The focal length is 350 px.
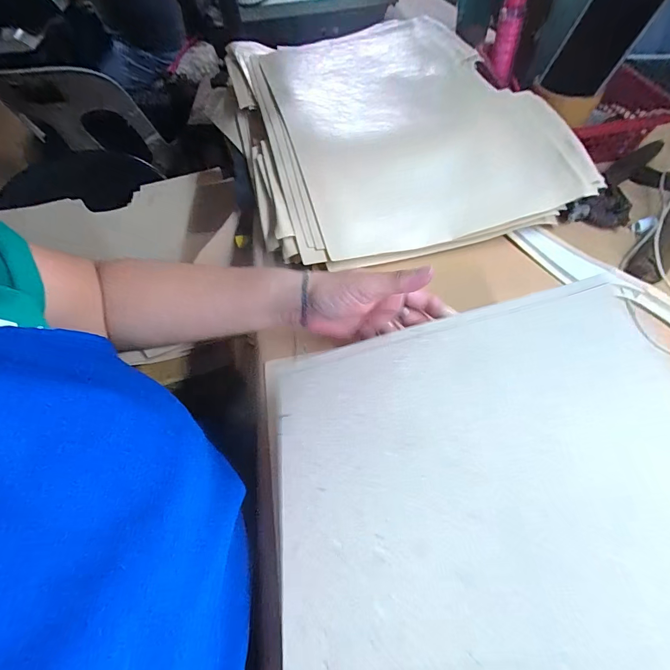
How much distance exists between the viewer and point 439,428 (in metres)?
0.260

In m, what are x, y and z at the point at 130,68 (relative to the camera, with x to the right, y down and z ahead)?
(-0.804, -1.048, 1.389)

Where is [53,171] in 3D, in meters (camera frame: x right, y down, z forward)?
(-0.946, -0.550, 1.183)

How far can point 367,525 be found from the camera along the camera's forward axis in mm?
236

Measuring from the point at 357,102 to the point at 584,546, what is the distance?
0.548 meters

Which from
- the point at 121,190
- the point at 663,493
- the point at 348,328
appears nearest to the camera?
the point at 663,493

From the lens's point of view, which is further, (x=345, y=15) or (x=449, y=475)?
(x=345, y=15)

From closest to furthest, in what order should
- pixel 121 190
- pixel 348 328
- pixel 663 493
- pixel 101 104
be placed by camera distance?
pixel 663 493
pixel 348 328
pixel 101 104
pixel 121 190

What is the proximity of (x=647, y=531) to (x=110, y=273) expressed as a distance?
1.428 ft

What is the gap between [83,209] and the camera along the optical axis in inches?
26.56

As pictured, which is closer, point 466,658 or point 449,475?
point 466,658

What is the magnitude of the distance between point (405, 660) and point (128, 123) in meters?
1.385

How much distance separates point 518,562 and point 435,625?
0.060m

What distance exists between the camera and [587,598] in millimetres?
191

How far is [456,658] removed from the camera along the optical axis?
0.192 m

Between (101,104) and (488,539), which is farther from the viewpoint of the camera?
(101,104)

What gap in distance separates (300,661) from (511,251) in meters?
0.447

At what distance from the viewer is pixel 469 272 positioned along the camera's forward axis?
1.510 ft

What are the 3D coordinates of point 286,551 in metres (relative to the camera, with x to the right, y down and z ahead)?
(-0.033, 0.145, 0.237)

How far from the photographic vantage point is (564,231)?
44.8 centimetres

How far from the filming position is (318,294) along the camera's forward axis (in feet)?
0.934

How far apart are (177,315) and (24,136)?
1.295 meters

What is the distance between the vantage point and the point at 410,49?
552 mm
